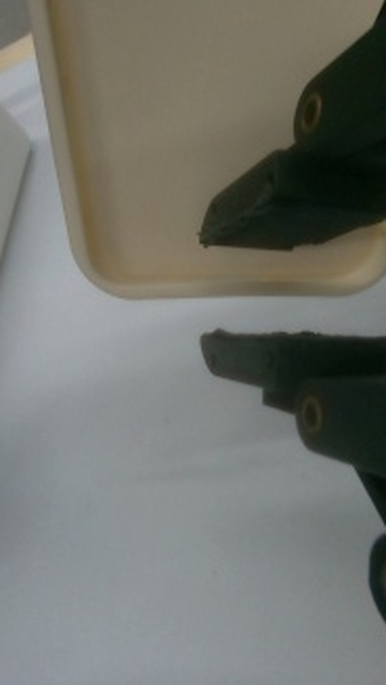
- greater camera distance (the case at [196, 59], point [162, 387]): Point [162, 387].
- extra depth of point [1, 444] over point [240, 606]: 8.1 cm.
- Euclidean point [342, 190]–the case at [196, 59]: 4.2 cm.
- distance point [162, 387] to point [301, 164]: 15.8 cm.
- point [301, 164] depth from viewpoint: 7.2 cm.
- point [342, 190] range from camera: 7.5 cm.
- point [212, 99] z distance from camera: 9.2 cm.
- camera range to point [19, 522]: 22.5 cm.
